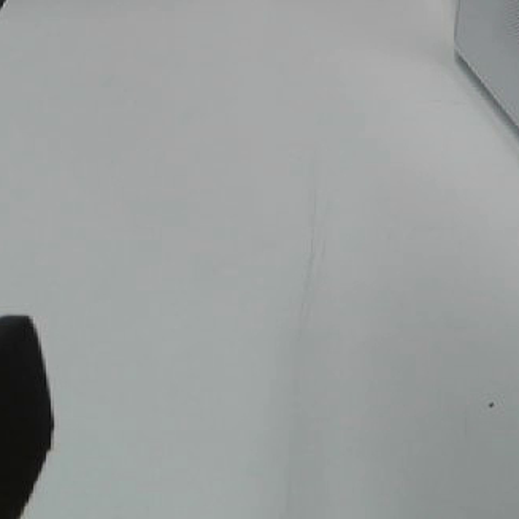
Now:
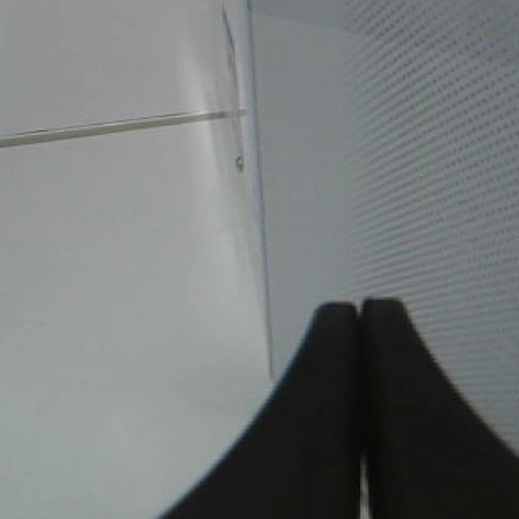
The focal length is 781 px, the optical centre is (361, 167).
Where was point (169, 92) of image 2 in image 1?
out of view
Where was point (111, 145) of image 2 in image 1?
out of view
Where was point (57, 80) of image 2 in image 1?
out of view
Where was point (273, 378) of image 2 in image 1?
[454, 46]
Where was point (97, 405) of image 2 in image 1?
[352, 43]
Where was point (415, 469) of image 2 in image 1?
on the gripper
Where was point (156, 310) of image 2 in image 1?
[389, 2]
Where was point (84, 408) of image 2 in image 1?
[345, 43]
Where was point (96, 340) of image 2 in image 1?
[353, 11]
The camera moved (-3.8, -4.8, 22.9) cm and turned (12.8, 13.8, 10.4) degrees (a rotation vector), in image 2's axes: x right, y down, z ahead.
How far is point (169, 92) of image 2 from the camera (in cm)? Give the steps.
Same point in image 1: out of view, so can't triangulate
Depth by eye ≈ 54.8 cm
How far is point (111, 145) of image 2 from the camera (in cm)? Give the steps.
Same point in image 1: out of view, so can't triangulate
Depth by eye ≈ 49.5 cm
